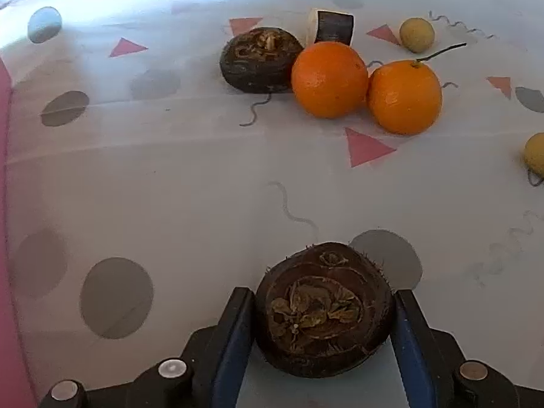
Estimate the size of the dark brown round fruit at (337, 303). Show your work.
Physical size ≈ 4.3 cm
Opposite edges: (256, 344), (385, 280)
Apparent size = √((385 - 256)² + (344 - 280)²) = 144 px
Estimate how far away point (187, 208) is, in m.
0.14
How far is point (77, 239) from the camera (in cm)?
12.5
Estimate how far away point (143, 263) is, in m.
0.12
